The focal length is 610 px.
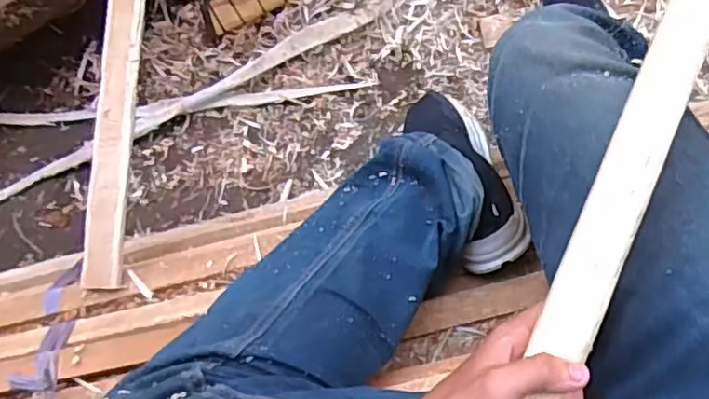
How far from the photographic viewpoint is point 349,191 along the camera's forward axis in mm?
643

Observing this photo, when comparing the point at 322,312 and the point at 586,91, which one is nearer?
the point at 586,91

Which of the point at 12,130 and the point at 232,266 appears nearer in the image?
the point at 232,266

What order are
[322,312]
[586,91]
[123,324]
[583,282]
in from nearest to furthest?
[583,282], [586,91], [322,312], [123,324]

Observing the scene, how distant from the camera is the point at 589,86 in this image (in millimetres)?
424

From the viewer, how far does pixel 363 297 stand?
54.0 centimetres

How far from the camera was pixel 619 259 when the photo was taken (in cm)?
34.0

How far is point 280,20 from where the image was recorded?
1039 mm

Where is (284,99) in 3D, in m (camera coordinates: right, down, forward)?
(-0.113, -0.168, 1.041)

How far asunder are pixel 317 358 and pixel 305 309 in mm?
40

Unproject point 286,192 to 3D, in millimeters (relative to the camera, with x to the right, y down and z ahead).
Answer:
(-101, -13, 969)

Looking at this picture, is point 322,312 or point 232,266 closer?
point 322,312

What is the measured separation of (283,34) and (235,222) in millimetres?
366

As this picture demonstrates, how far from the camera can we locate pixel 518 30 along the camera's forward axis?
1.566 feet

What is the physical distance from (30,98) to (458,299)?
88.4 cm

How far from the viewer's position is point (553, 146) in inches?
16.82

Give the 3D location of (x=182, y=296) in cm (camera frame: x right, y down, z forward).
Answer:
(-19.7, 11.2, 76.9)

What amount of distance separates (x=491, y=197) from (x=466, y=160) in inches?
1.84

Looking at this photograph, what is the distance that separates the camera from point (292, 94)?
104.0 cm

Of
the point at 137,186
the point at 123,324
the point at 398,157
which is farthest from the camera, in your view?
the point at 137,186

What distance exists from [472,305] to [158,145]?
644 millimetres

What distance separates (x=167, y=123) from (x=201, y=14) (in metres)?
0.19

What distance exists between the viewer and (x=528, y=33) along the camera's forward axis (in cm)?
46.8
